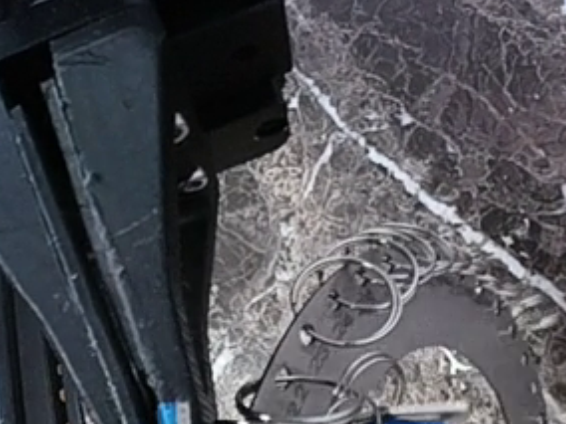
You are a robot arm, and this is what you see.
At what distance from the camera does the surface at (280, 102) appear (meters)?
Approximately 0.160 metres.
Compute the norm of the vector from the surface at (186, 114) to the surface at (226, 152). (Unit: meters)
Approximately 0.029 metres.
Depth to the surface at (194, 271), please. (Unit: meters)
Approximately 0.144 metres.
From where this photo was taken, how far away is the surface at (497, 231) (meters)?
Approximately 0.290 metres.
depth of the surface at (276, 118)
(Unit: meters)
Approximately 0.163 metres.
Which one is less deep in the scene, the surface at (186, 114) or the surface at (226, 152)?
The surface at (186, 114).
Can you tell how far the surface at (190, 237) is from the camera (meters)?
Approximately 0.148 metres.
